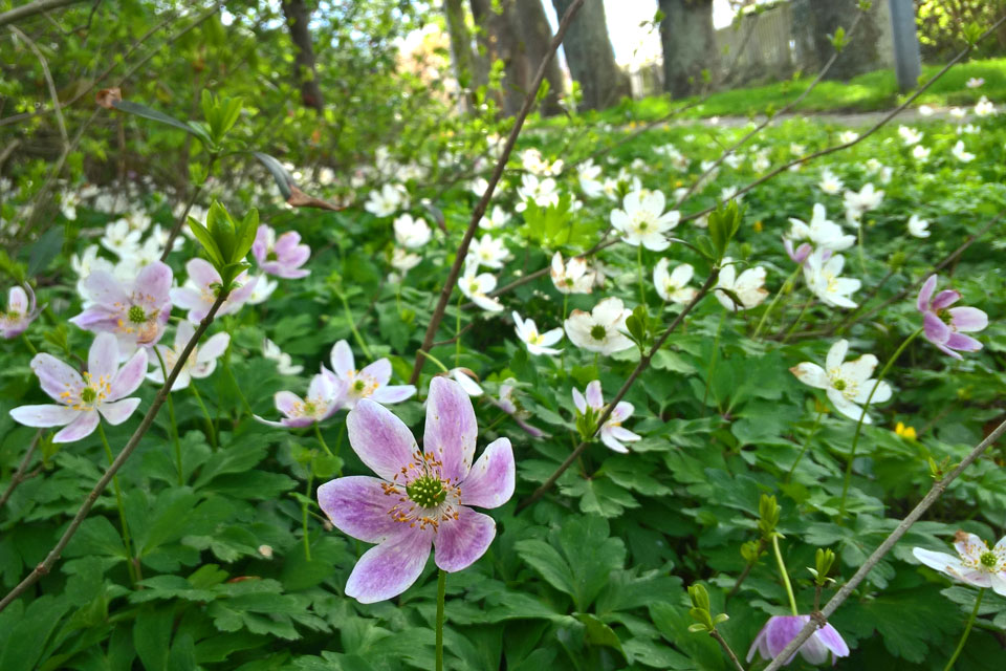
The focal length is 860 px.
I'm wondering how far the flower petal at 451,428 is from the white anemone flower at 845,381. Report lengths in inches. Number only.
6.4
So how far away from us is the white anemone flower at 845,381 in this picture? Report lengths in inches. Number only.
10.9
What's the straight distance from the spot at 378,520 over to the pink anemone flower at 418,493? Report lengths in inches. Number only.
0.4
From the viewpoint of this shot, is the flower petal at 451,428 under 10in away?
yes
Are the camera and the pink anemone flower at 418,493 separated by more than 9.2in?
no
